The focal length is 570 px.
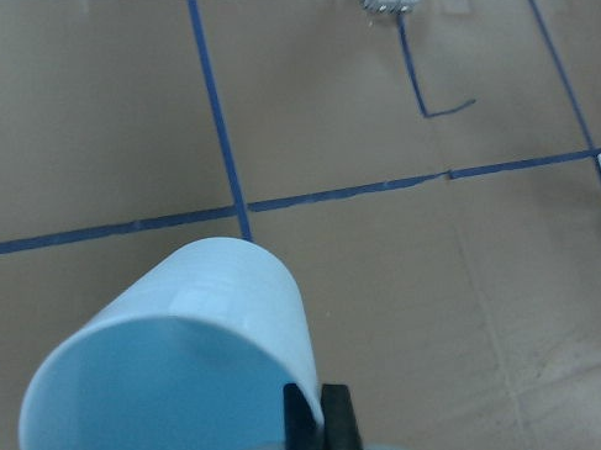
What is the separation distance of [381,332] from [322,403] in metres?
0.43

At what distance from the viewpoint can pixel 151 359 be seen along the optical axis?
0.660 ft

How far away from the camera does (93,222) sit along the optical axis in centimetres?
49.1

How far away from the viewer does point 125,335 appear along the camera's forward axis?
19.2 cm

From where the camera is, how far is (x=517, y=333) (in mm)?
625

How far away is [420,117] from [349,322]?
0.852 ft

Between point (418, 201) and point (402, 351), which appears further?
point (418, 201)

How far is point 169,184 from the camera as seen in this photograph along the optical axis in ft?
1.73

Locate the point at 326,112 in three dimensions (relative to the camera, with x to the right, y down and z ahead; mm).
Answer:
(28, -121, 616)

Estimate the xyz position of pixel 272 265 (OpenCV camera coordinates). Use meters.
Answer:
(-0.010, 0.014, 0.202)

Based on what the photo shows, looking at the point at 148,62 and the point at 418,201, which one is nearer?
the point at 148,62

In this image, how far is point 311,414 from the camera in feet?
0.46

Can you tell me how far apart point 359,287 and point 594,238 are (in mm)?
334

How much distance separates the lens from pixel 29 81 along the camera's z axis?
506 mm

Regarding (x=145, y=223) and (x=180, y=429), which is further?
(x=145, y=223)

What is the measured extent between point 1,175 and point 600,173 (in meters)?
0.69

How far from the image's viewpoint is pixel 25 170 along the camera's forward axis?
1.582ft

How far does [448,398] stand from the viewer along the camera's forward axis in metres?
0.57

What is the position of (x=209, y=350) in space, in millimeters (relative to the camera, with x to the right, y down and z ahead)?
(-34, 47, 214)

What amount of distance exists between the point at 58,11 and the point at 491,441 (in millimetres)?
592

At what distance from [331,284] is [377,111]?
21.0 cm

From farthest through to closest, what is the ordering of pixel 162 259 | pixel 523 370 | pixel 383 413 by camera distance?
pixel 523 370 > pixel 383 413 > pixel 162 259

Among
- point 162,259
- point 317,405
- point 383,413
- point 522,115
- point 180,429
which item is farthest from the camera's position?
point 522,115
